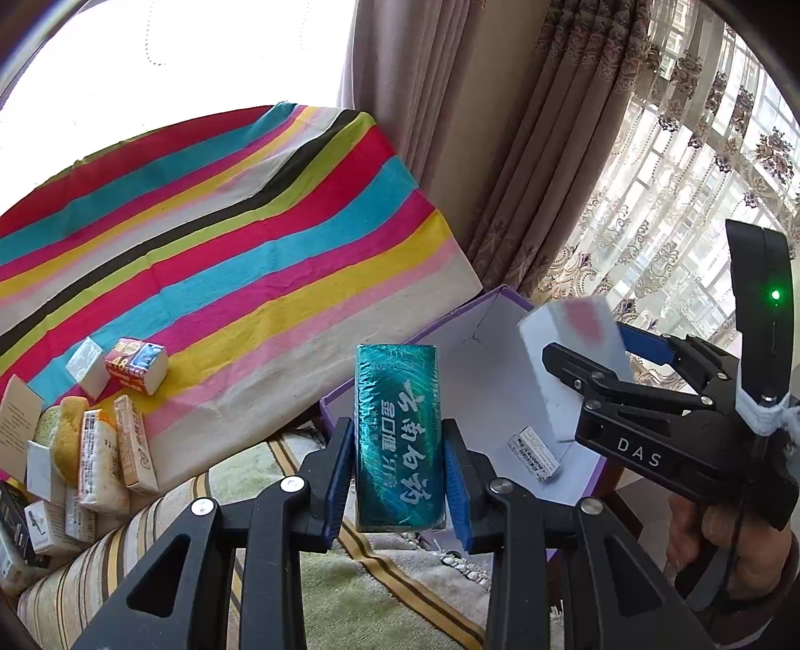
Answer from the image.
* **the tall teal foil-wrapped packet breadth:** 2.9 centimeters
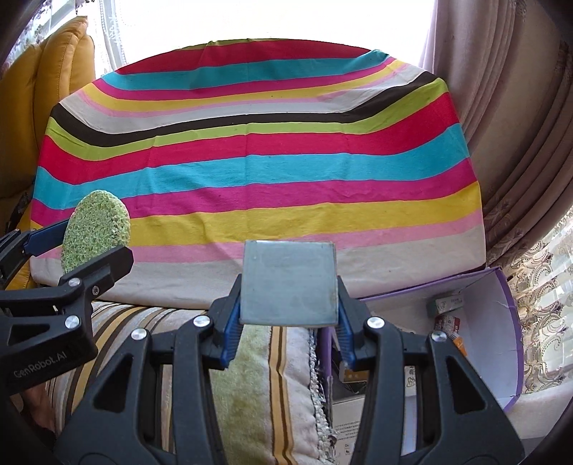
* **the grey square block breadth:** 4.1 centimeters
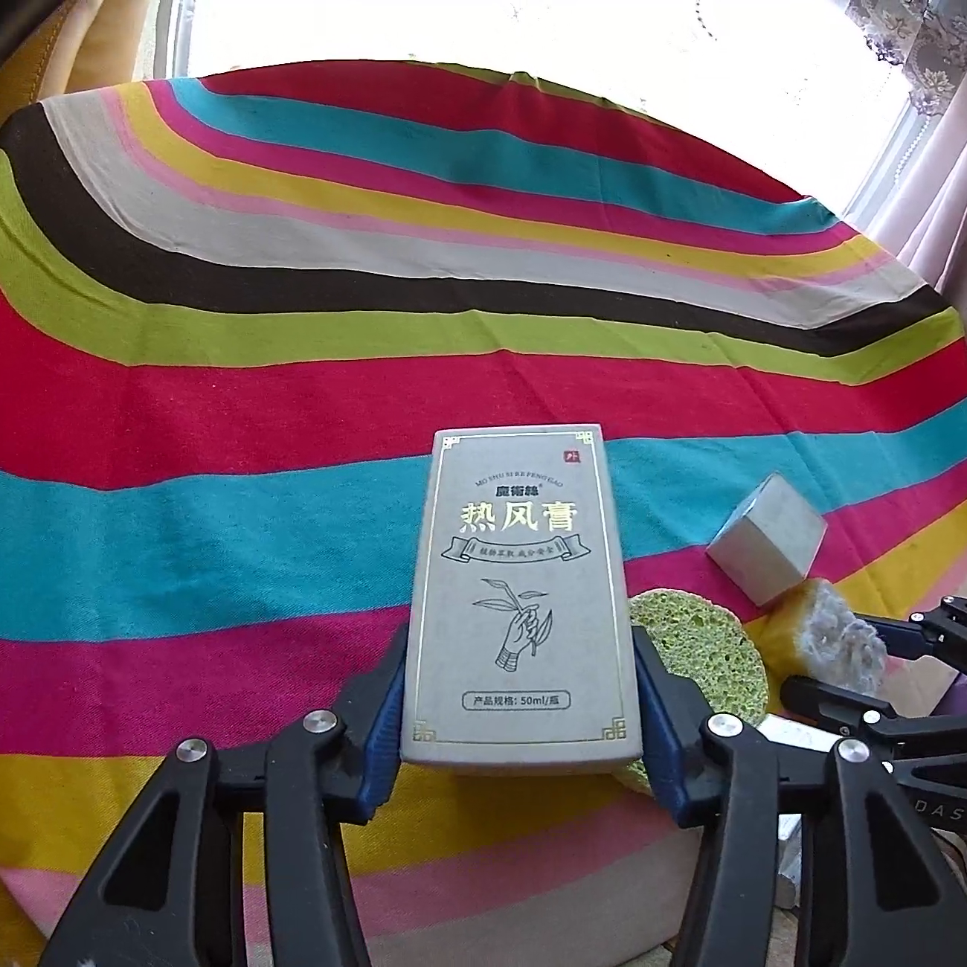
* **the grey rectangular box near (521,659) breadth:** 4.8 centimeters
